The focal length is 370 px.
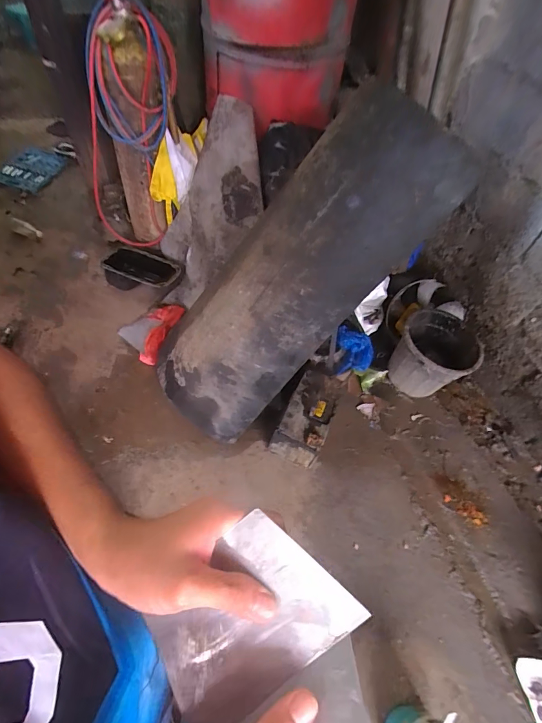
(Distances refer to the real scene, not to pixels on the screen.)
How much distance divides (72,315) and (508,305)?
5.753ft

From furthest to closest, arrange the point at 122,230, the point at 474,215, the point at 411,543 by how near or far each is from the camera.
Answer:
the point at 122,230, the point at 474,215, the point at 411,543

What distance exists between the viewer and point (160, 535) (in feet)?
0.84

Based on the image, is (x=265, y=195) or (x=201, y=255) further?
(x=201, y=255)

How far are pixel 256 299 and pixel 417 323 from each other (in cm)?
74.1

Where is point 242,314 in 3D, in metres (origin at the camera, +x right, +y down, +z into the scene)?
(-0.085, -0.141, 1.096)

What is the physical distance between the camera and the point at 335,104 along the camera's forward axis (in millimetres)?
1468

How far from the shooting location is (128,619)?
0.30 meters

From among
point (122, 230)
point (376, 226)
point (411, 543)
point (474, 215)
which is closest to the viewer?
point (376, 226)

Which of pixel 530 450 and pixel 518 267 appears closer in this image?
pixel 518 267

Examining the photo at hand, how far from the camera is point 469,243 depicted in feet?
4.70

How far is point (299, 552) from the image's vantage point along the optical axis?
255mm

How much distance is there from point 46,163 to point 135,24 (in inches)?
50.16

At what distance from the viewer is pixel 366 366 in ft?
4.70

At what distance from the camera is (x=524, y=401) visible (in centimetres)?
143.0

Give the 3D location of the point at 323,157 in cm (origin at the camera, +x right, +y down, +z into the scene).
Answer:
(12.1, -47.1, 85.3)

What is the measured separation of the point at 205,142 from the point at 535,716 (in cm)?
215.7

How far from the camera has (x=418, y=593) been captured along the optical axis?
116.1 centimetres

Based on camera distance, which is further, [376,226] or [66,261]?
[66,261]

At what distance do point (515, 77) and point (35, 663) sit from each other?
1632mm

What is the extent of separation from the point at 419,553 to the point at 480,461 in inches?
17.30

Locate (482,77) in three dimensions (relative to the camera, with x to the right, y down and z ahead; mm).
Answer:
(667, -892, 1163)

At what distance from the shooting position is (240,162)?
145.4 centimetres
